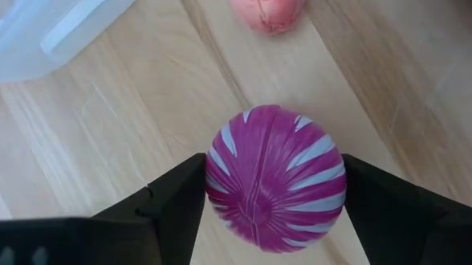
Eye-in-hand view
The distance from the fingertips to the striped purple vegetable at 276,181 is 1 inch.
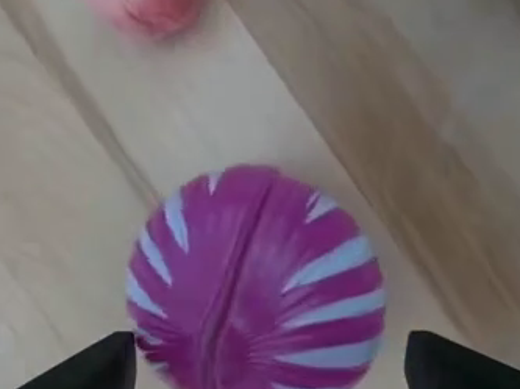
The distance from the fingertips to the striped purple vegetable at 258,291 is 1 inch.
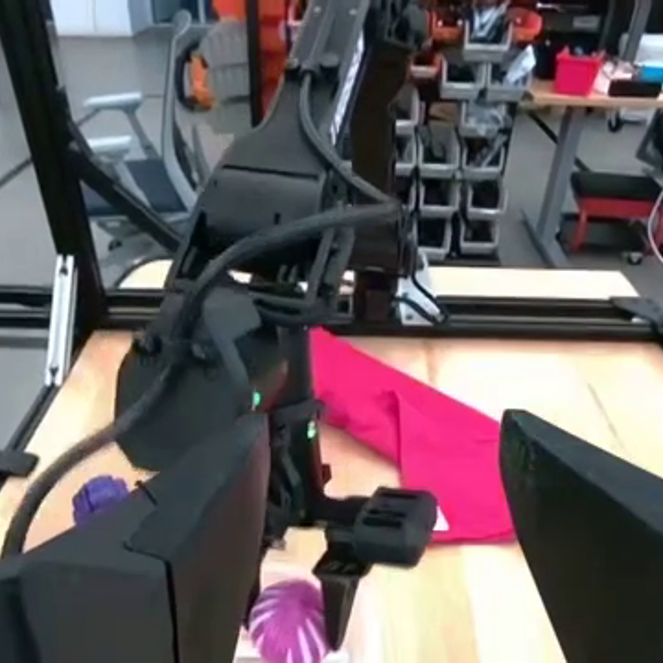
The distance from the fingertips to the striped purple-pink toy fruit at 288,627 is 11 inches.
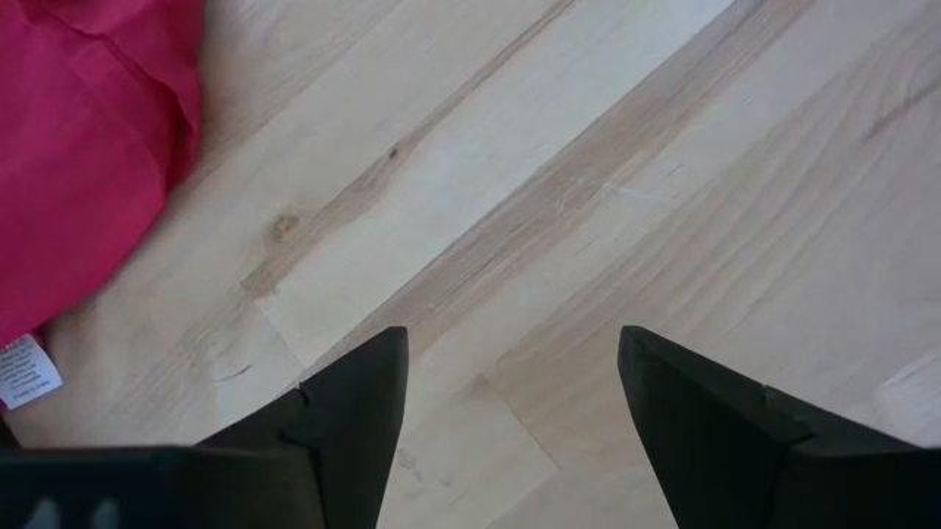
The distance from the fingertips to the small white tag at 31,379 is 9 inches.
